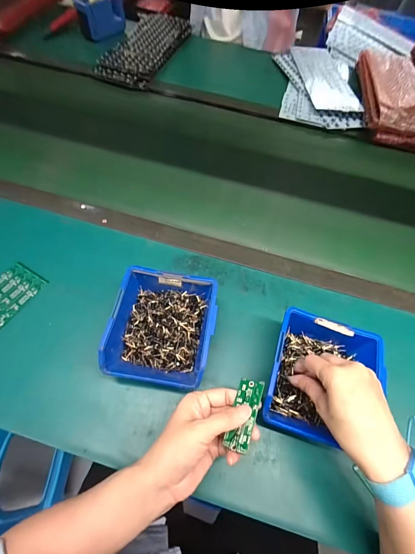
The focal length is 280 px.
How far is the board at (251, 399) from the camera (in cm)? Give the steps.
Edge pixels: (254, 381), (232, 452)
Actual size ≈ 7.4 cm
Apparent size = √((254 − 232)² + (452 − 381)²) = 74 px
Distance = focal length × actual size / apparent size = 280 × 7.4 / 74 = 28.0 cm
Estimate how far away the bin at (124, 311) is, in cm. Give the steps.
Edge pixels: (171, 273), (151, 384)
Actual size ≈ 14.4 cm
Apparent size = √((171 − 151)² + (384 − 273)²) = 113 px
Distance = focal length × actual size / apparent size = 280 × 14.4 / 113 = 35.7 cm
